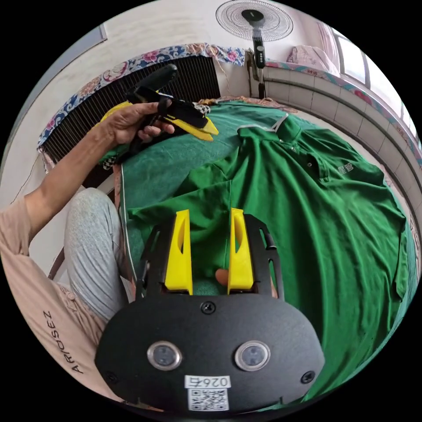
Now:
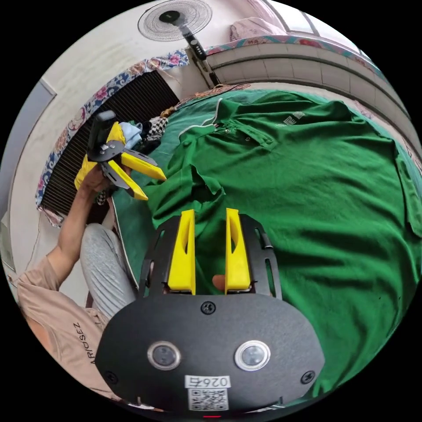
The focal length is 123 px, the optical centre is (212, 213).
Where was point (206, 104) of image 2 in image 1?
[252, 112]
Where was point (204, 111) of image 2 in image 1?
[248, 118]
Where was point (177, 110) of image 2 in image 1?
[218, 105]
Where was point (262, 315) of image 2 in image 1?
on the gripper
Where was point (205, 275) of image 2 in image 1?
hidden
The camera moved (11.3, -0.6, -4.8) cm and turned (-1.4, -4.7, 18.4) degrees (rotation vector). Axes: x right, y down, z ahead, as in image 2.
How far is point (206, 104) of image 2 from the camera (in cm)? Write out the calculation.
In image 1: (252, 112)
Lens distortion: too large to triangulate
Depth ~ 53.4 cm
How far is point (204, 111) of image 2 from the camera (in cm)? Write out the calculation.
In image 1: (248, 118)
Lens distortion: too large to triangulate
Depth ~ 53.4 cm
